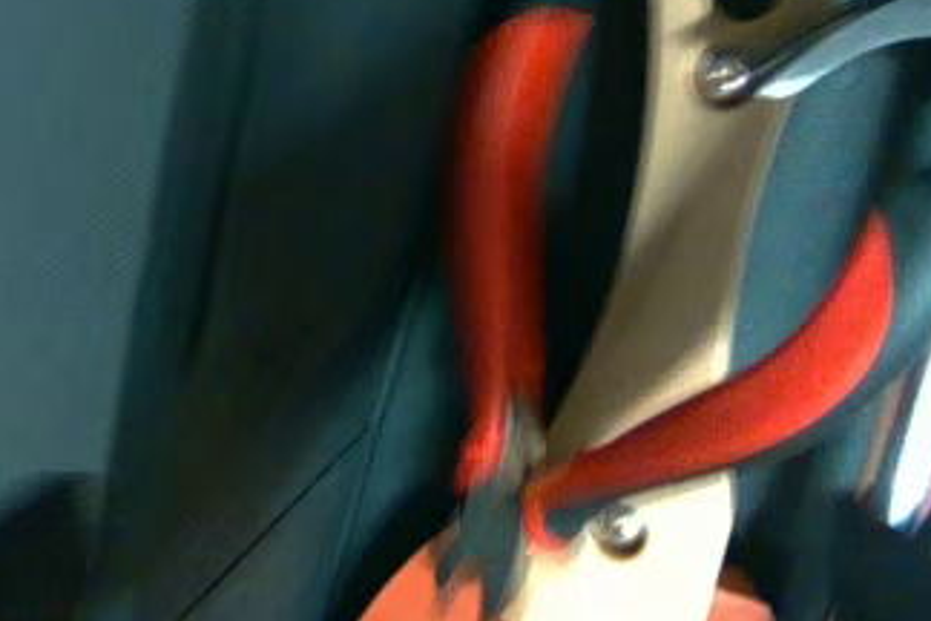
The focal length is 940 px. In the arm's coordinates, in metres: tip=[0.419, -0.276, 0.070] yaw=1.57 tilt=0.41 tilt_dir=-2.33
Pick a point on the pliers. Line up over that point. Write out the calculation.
Pliers: at (737, 424)
Going straight down, the gripper lands at: (569, 341)
Gap right in the image ~ 0.027 m
Gap up in the image ~ -0.003 m
Image right, in the arm's axes = (cos(yaw), sin(yaw)) = (cos(1.57), sin(1.57)) = (0.001, 1.000)
Image up, in the arm's axes = (-sin(yaw), cos(yaw)) = (-1.000, 0.001)
Move = gap right * image right + gap up * image up = 0.027 * (0.001, 1.000) + (-0.003) * (-1.000, 0.001) = (0.003, 0.027) m
Goal = tip + move = (0.419, -0.276) + (0.003, 0.027) = (0.422, -0.249) m
Length of the move = sqrt(0.003**2 + 0.027**2) = 0.027 m
Already lined up (within 0.02 m)? 0.027 >= 0.02, so no
